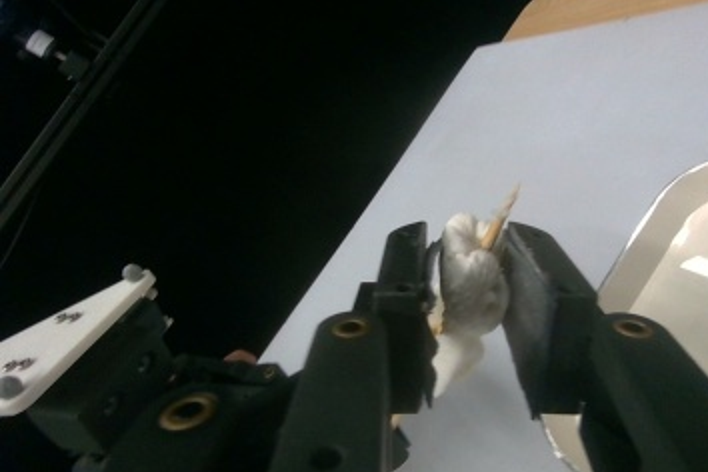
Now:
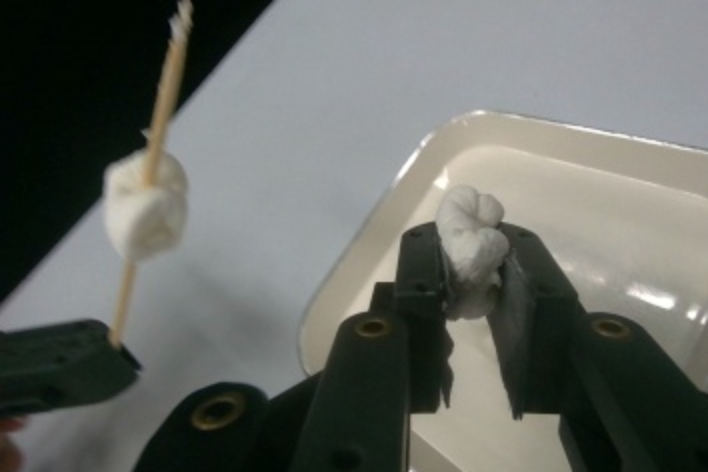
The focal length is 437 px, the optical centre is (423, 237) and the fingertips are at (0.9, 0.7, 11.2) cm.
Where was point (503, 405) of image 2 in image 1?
out of view
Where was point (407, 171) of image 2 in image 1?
[641, 230]
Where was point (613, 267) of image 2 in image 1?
out of view
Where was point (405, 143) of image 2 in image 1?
[639, 201]
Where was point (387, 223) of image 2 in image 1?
[623, 287]
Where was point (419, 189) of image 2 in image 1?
[657, 248]
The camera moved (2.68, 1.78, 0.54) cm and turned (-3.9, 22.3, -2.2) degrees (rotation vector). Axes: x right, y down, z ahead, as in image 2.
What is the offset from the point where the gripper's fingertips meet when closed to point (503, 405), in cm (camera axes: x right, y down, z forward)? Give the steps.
Same point in image 1: out of view, so can't triangulate
Estimated depth ≈ 16.1 cm
Right of the camera = (x - centre x) · depth / focal length = (503 - 423) · 16.1 / 437 = 2.9 cm
Down from the camera = (y - centre y) · depth / focal length = (405 - 237) · 16.1 / 437 = 6.2 cm
From the fingertips = (right, down, depth) - fingertips = (2.9, 6.2, 16.1) - (0.9, 0.7, 11.2) = (2.0, 5.5, 4.9) cm
Would closing now pinch that exact spot? no
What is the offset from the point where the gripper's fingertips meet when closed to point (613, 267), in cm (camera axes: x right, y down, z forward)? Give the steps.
Same point in image 1: out of view, so can't triangulate
Estimated depth ≈ 16.9 cm
Right of the camera = (x - centre x) · depth / focal length = (613 - 423) · 16.9 / 437 = 7.3 cm
Down from the camera = (y - centre y) · depth / focal length = (267 - 237) · 16.9 / 437 = 1.2 cm
From the fingertips = (right, down, depth) - fingertips = (7.3, 1.2, 16.9) - (0.9, 0.7, 11.2) = (6.4, 0.5, 5.7) cm
Would closing now pinch that exact spot? no
